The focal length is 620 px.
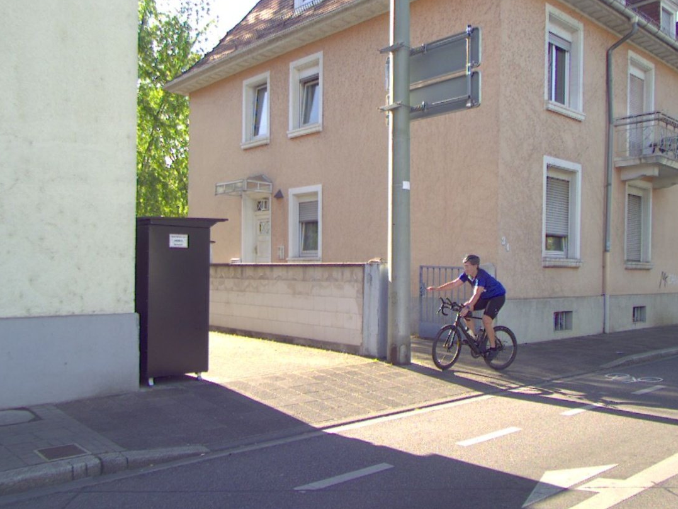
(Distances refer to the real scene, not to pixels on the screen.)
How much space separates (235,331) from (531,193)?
6660mm

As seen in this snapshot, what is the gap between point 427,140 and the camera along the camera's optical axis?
44.9 feet

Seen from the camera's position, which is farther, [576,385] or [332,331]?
[332,331]

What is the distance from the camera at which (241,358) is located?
9376mm

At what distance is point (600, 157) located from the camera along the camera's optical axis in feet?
50.6

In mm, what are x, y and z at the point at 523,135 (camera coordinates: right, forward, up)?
(3693, 12996, 2311)

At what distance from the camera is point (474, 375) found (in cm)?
916

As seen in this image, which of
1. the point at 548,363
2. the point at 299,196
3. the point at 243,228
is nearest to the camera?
the point at 548,363

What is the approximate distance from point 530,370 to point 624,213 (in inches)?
320

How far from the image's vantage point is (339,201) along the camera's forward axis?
15574 mm

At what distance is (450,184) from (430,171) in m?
0.64

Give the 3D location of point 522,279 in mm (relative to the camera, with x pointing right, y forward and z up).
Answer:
(3664, 12935, -493)

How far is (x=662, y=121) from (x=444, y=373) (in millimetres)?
12484

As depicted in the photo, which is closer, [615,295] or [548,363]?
[548,363]

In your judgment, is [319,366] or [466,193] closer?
[319,366]

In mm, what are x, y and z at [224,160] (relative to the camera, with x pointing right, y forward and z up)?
(-3583, 19241, 2801)

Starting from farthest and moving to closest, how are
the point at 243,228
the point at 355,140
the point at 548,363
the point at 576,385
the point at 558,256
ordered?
the point at 243,228, the point at 355,140, the point at 558,256, the point at 548,363, the point at 576,385

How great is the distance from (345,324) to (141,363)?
4.12 m

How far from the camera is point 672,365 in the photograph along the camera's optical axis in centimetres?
1097

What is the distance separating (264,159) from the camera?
58.3ft

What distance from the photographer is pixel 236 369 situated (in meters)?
8.41

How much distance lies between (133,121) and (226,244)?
12146 mm

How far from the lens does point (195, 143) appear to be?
20.5 meters
